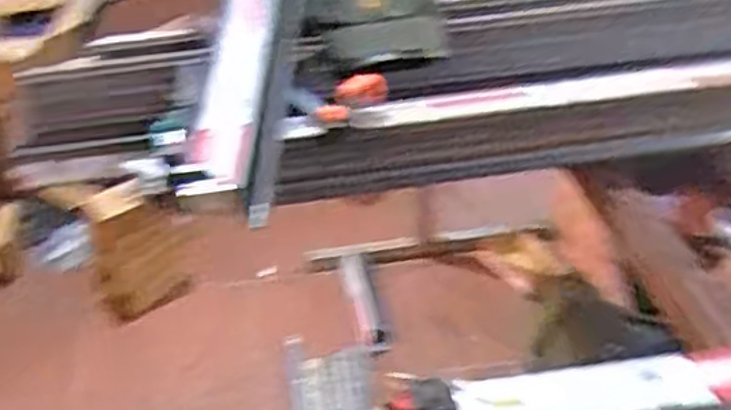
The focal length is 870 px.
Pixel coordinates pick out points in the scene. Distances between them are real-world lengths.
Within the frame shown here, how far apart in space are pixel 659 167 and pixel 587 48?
0.987m

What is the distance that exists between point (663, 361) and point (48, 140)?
752mm

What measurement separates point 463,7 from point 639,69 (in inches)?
9.88

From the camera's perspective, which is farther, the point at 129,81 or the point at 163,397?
the point at 163,397

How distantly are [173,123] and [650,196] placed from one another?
148.6 cm

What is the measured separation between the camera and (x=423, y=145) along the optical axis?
0.986 metres

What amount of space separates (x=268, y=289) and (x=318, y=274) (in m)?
0.112

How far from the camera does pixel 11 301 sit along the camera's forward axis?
1.888 meters

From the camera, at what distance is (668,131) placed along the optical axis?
103.0 centimetres

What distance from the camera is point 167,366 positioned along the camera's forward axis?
1.838 m

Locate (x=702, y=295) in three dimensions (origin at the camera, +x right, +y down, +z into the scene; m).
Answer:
(0.721, 0.194, 1.897)

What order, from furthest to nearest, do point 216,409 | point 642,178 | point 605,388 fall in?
point 642,178
point 216,409
point 605,388

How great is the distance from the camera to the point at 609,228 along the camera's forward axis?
2182 mm

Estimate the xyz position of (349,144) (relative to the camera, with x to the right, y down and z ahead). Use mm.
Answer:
(-18, -68, 969)

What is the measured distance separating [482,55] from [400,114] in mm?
207

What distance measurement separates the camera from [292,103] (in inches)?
39.18

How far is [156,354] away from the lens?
6.060 feet

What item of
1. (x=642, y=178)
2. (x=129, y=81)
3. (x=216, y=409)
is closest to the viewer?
(x=129, y=81)

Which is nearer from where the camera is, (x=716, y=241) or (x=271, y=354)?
(x=271, y=354)

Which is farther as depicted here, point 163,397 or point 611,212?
point 611,212

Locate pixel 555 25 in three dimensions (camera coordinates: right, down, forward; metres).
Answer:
(0.256, -0.243, 1.177)

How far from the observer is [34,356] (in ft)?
6.166

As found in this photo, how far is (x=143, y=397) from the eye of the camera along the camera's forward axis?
1.811 meters
